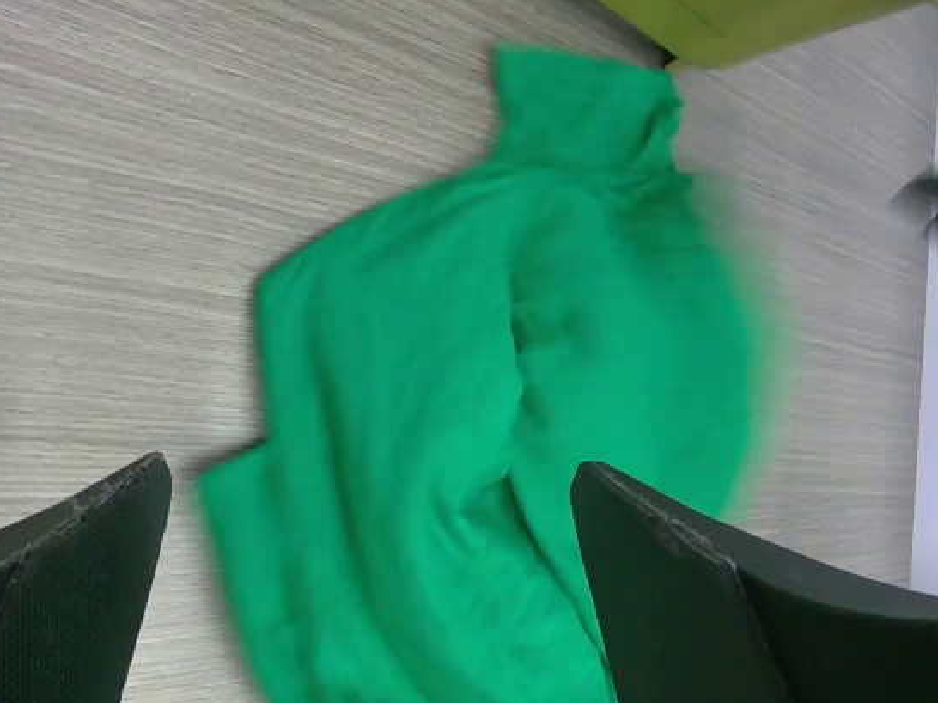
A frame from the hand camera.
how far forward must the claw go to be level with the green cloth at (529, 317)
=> Close to 19.0cm.
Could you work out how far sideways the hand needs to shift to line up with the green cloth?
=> Roughly 8.3cm to the right for the green cloth.
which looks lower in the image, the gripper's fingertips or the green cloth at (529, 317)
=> In the image, the gripper's fingertips appear lower than the green cloth at (529, 317).
